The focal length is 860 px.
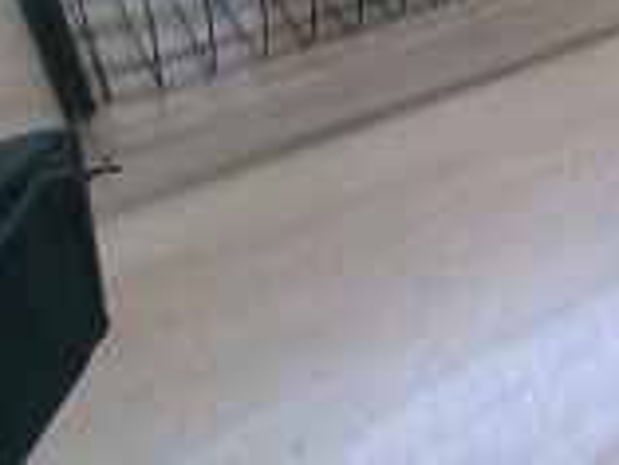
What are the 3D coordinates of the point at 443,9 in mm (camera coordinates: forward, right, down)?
(235, 38, -63)

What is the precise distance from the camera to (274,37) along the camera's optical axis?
0.754ft

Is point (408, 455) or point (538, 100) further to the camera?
point (538, 100)

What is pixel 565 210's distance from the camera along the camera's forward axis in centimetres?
19.6

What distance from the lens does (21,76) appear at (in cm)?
22.4

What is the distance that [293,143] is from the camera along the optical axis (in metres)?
0.209

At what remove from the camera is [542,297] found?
18.4 cm

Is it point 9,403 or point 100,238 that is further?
point 100,238

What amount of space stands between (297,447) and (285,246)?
46 millimetres

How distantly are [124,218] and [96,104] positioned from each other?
36mm

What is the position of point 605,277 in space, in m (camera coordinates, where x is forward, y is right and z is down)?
(0.186, 0.066, 0.010)

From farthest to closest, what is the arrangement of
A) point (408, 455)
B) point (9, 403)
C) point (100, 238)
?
1. point (100, 238)
2. point (408, 455)
3. point (9, 403)

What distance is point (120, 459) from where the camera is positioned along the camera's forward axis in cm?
16.9

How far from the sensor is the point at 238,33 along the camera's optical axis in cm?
23.1

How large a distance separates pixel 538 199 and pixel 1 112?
0.131 metres

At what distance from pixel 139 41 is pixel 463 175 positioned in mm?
93

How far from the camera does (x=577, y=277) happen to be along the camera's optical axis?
186mm

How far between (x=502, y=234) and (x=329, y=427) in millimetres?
59

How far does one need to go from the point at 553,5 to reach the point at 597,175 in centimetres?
6.0

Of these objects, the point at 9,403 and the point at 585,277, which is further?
the point at 585,277

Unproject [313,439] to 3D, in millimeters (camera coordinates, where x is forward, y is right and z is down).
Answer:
(169, 1, 40)

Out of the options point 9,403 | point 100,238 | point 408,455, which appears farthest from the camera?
point 100,238

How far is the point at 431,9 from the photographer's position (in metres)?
0.235
